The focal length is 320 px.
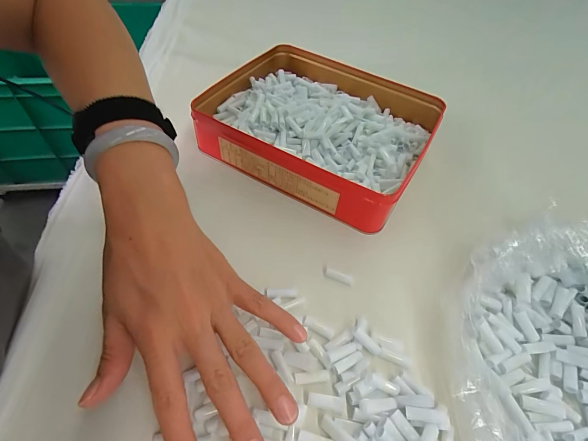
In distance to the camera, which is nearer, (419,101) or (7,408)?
(7,408)

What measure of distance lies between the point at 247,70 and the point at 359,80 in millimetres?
149

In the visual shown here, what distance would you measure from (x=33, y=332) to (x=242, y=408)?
7.37 inches

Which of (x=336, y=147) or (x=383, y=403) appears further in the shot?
(x=336, y=147)

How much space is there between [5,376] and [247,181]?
26.1cm

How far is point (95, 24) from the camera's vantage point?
0.258m

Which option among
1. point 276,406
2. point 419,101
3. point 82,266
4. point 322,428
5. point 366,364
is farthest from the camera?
point 419,101

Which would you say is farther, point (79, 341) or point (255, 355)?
point (79, 341)

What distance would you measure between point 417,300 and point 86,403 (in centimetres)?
27.4

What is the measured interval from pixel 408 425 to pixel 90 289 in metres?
0.272

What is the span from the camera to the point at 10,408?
0.219 meters

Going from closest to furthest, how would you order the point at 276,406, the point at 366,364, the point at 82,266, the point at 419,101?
the point at 276,406 → the point at 366,364 → the point at 82,266 → the point at 419,101

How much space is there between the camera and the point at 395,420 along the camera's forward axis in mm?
216

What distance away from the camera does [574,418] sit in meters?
0.225

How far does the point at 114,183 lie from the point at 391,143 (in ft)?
0.910

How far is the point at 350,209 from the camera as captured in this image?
31.0cm

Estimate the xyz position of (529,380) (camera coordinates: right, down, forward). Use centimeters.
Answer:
(17.8, 12.1, 23.9)

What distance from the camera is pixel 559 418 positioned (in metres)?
0.222

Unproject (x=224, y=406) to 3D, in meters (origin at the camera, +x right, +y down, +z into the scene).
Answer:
(-0.041, 0.110, 0.187)

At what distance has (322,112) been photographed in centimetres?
37.6

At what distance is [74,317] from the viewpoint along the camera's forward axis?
0.849ft

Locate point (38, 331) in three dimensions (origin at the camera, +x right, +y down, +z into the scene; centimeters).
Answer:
(-20.2, 8.8, 25.1)

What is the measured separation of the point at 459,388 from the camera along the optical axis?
0.216 metres
